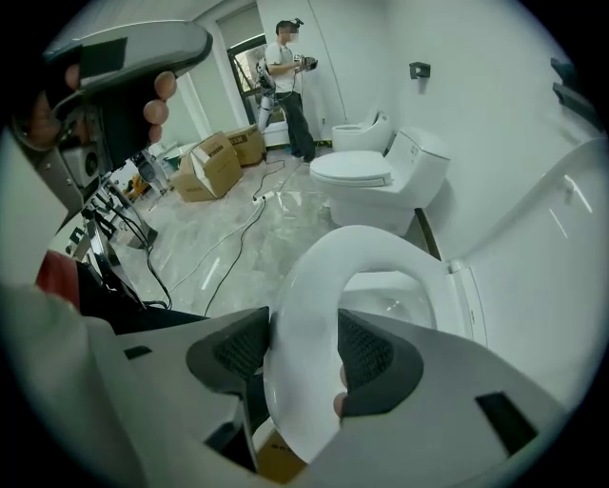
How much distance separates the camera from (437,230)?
0.728 metres

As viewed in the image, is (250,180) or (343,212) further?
(250,180)

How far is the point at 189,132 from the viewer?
1.954 meters

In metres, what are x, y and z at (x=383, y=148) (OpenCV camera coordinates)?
(0.834, -0.976, 1.256)

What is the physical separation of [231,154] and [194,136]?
176.5 centimetres

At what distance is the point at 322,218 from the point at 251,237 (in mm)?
567

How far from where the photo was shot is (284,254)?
0.956 m

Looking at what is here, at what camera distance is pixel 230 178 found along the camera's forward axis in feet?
5.096

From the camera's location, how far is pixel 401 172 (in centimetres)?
62.5

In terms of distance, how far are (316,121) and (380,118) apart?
107.2cm

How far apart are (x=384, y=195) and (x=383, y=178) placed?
0.090 meters

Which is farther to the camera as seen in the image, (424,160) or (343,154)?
(343,154)

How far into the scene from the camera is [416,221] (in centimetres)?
95.4

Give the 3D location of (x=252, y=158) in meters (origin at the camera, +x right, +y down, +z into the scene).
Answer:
(-0.735, -1.145, 1.791)

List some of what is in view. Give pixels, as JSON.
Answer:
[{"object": "seat", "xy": [314, 287]}, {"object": "standing person", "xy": [286, 77]}]

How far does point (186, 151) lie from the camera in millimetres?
1073

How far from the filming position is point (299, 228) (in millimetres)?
1075

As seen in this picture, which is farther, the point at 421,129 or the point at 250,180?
the point at 250,180
